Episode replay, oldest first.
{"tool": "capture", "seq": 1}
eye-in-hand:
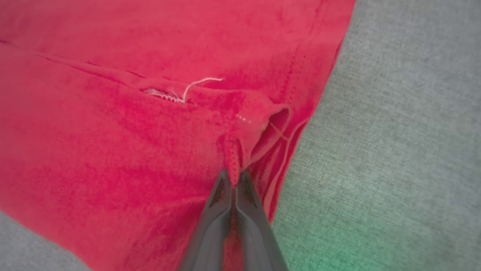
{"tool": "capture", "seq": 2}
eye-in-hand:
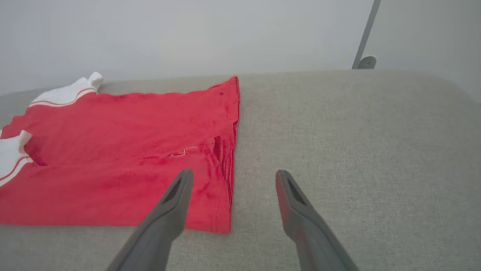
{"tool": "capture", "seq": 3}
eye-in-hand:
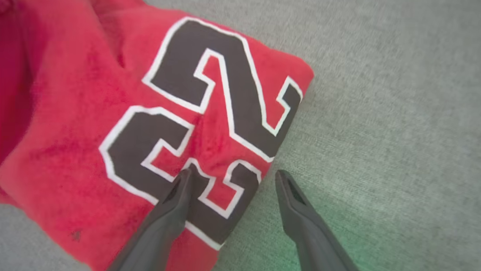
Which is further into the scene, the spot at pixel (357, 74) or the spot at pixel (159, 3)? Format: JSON {"estimate": "spot at pixel (159, 3)"}
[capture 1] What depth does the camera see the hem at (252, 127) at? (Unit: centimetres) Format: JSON {"estimate_cm": 9.2}
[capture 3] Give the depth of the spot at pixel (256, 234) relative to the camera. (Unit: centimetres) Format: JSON {"estimate_cm": 10.6}
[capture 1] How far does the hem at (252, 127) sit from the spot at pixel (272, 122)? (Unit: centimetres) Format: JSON {"estimate_cm": 1.0}
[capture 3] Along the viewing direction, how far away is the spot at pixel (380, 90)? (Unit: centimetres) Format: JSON {"estimate_cm": 12.1}
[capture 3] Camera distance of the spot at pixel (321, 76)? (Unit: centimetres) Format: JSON {"estimate_cm": 12.5}
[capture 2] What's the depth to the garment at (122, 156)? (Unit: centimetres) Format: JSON {"estimate_cm": 28.0}
